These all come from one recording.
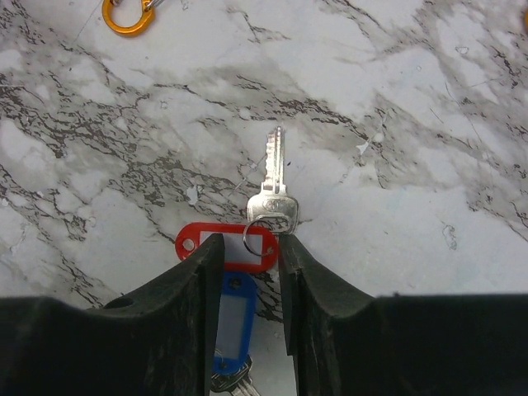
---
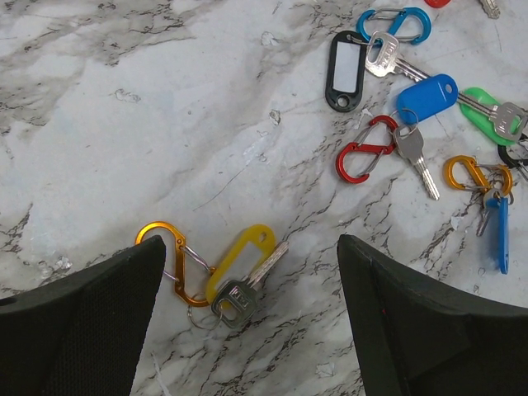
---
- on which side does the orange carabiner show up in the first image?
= left
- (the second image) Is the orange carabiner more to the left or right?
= left
